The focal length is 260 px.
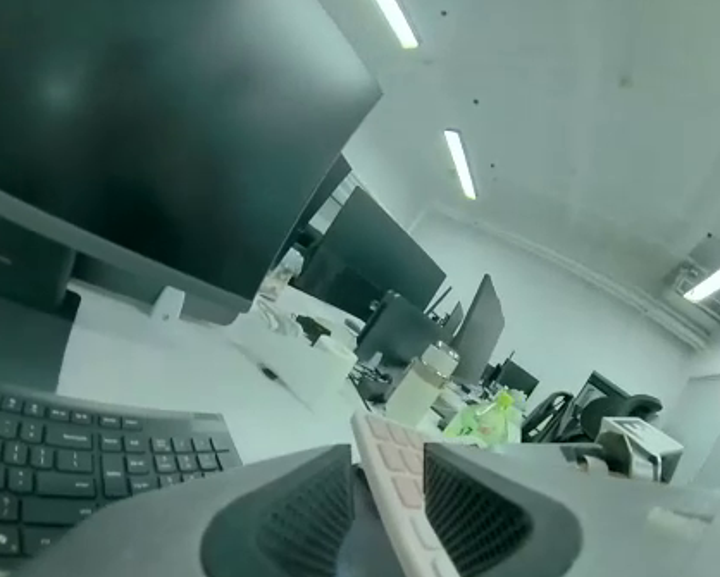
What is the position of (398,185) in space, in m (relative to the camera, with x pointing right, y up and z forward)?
(0.612, 1.697, 4.103)

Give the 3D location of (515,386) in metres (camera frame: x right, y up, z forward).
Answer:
(1.838, -1.144, 2.617)

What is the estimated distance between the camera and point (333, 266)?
2.609ft

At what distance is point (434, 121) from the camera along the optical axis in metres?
2.951

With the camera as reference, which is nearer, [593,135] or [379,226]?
[379,226]

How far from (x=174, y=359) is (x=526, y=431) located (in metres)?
1.811

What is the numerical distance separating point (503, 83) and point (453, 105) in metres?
0.703

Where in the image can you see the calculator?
(409,517)

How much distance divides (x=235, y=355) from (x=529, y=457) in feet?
1.372

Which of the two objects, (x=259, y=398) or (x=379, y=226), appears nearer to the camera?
(x=259, y=398)

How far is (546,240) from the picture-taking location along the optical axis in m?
3.117

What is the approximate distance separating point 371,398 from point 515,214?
3.904 meters

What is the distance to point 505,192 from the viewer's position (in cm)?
320.7

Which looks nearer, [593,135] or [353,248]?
[353,248]

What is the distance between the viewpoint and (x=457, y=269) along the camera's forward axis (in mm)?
3473

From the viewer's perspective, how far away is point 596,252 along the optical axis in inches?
107.21

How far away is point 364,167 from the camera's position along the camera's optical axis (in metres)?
3.200

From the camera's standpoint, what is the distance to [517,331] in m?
2.854
